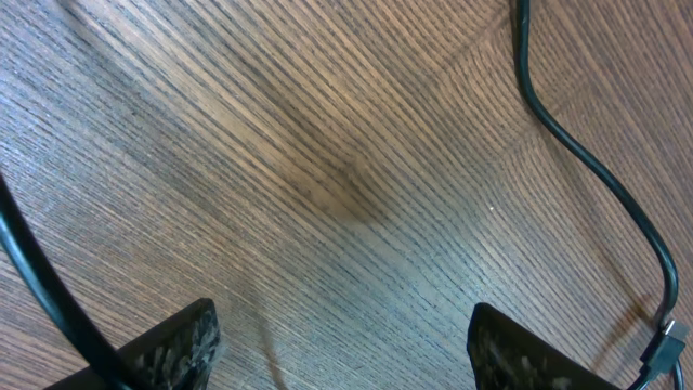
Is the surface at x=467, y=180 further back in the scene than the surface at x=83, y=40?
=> yes
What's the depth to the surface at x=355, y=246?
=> 120 mm
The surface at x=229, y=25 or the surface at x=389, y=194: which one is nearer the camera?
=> the surface at x=229, y=25
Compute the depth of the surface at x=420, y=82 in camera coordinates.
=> 108 mm
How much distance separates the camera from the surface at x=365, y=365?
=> 137 mm
